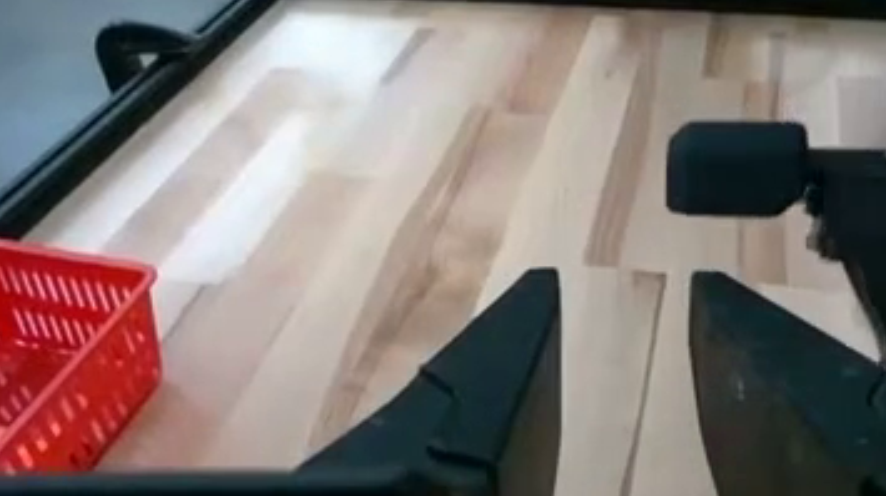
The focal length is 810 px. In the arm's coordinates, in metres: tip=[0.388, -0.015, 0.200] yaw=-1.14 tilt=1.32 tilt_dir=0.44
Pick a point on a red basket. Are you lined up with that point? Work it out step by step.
Red basket: at (11, 317)
Spot straight below the gripper: below the picture
Gap right in the picture ≈ -0.271 m
Gap up in the picture ≈ 0.188 m
Picture right, in the arm's axes = (cos(yaw), sin(yaw)) = (cos(-1.14), sin(-1.14)) = (0.418, -0.909)
Picture up, in the arm's axes = (-sin(yaw), cos(yaw)) = (0.909, 0.418)
Move = gap right × picture right + gap up × picture up = -0.271 × (0.418, -0.909) + 0.188 × (0.909, 0.418) = (0.058, 0.325) m
Target = tip + move = (0.388, -0.015) + (0.058, 0.325) = (0.446, 0.310) m
Length of the move = √(0.058² + 0.325²) = 0.330 m
Lined up (within 0.02 m)? 0.330 ≥ 0.02, so no
